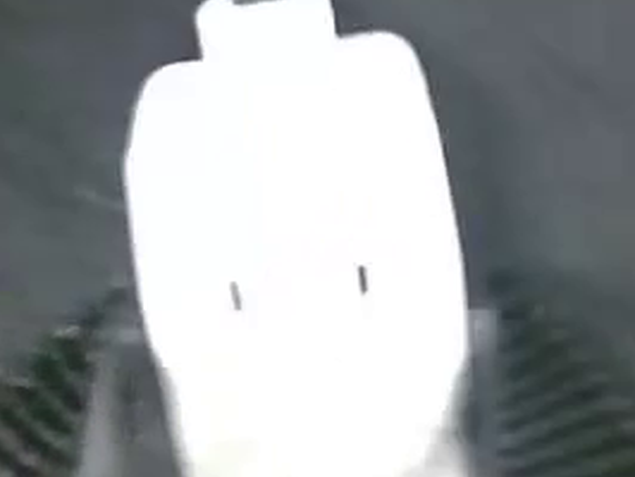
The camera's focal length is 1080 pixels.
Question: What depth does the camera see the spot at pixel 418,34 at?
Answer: 10.8 cm or so.

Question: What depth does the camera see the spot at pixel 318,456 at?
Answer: 10.9 cm or so.

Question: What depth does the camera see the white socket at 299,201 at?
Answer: 10.4 cm or so.

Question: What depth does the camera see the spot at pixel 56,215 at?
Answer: 12.1 cm or so.

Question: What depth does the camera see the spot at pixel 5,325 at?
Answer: 12.9 cm or so.

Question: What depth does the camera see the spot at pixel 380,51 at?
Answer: 10.6 cm or so.

